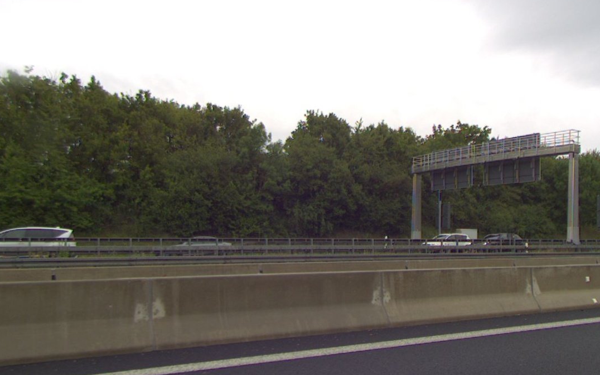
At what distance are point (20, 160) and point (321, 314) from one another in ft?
120

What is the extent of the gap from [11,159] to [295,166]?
23162mm

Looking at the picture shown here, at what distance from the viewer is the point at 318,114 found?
187ft

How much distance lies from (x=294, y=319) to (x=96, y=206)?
3754cm

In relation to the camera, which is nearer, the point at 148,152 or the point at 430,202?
the point at 148,152

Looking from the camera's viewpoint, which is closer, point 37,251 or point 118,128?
point 37,251

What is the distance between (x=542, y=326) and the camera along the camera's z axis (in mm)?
8017

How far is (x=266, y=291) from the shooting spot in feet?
23.8

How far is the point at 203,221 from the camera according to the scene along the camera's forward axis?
4467 centimetres

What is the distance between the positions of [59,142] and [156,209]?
31.9 feet

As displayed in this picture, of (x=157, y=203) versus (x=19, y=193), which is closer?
(x=19, y=193)

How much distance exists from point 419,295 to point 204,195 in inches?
1489

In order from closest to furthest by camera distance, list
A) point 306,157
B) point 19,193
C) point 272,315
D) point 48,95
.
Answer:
point 272,315 < point 19,193 < point 48,95 < point 306,157

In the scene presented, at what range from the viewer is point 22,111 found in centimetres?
4401

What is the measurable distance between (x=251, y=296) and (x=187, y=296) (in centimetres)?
87

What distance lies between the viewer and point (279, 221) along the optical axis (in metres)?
48.4

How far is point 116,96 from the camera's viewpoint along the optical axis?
49991mm

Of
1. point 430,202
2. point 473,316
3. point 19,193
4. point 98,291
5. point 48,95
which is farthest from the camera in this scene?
point 430,202

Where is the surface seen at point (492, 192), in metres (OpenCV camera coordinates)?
(23.53, 0.64, 67.02)

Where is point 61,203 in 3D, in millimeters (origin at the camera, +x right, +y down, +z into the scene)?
(-18058, 1200, 41796)

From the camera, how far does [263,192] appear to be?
155 feet

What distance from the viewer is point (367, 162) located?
55193 mm

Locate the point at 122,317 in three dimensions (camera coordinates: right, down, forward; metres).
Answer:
(-2.05, 1.44, 6.29)
